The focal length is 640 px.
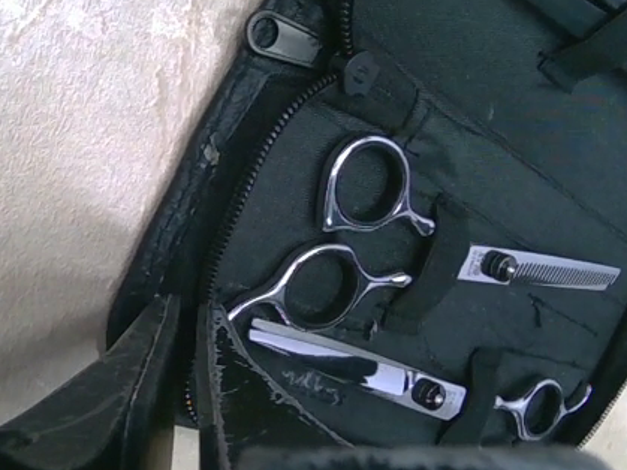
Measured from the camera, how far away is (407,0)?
162mm

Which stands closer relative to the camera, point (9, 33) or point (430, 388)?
point (9, 33)

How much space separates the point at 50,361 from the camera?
0.462 feet

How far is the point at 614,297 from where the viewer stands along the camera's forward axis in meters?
0.263

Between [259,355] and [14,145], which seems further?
[259,355]

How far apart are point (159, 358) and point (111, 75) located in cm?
6.2

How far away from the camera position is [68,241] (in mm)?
135

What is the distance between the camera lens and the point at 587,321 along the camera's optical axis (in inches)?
10.21

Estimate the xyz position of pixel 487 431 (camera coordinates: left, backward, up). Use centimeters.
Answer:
(-5.8, -23.3, -6.7)

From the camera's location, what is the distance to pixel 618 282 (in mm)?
261

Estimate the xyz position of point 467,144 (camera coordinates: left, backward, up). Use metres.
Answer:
(-0.043, -0.191, 0.026)

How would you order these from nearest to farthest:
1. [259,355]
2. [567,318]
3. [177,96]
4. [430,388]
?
[177,96] < [259,355] < [430,388] < [567,318]

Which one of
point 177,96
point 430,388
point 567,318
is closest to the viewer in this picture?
point 177,96

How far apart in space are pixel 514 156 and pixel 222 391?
14.3cm

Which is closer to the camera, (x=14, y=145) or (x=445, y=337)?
(x=14, y=145)

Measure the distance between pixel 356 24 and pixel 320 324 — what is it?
7.8 centimetres

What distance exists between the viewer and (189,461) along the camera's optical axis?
174 mm

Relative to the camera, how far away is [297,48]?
0.151 m

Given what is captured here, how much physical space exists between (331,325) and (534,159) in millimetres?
85

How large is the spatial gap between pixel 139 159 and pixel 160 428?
0.197ft

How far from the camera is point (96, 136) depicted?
0.434 ft

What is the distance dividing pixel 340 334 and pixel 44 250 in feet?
0.285

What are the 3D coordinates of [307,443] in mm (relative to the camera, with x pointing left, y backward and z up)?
(1, -74, -24)
